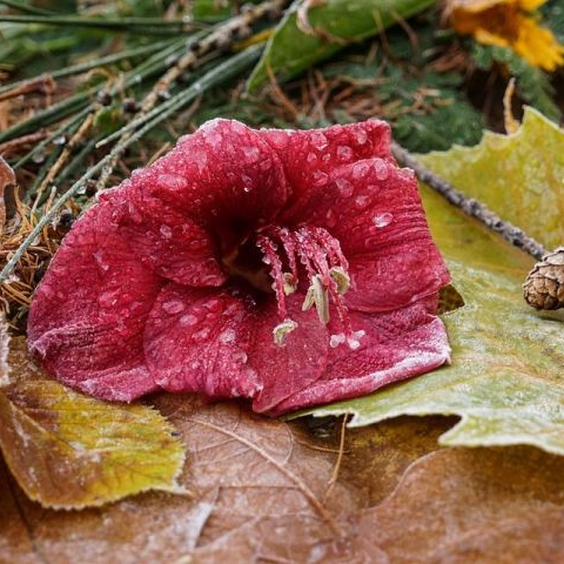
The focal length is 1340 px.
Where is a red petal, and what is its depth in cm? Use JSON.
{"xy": [95, 311], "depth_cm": 31.8}
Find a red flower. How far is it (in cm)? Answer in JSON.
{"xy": [249, 275], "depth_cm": 34.0}
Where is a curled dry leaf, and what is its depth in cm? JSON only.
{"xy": [79, 441], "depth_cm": 30.1}
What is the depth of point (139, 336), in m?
0.322
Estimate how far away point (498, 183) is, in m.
0.386
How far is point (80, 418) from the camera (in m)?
0.307
